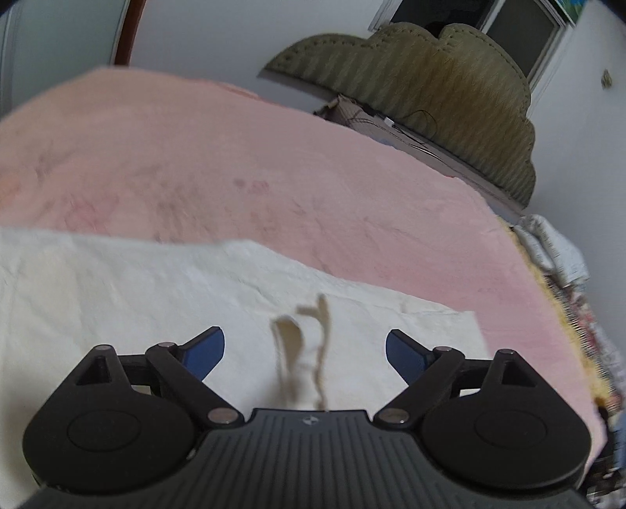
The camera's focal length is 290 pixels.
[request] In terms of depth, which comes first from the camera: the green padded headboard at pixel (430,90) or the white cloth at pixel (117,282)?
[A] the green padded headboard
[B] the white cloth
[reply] B
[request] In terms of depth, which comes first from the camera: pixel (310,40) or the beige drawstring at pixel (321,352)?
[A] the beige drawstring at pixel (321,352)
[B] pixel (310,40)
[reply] A
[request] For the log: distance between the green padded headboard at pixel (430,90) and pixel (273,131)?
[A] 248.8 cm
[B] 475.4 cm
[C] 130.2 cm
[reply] C
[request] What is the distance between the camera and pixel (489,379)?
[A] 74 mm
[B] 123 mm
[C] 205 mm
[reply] A
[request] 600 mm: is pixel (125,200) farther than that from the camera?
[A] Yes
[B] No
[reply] B
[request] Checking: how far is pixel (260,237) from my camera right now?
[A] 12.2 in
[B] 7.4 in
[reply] A
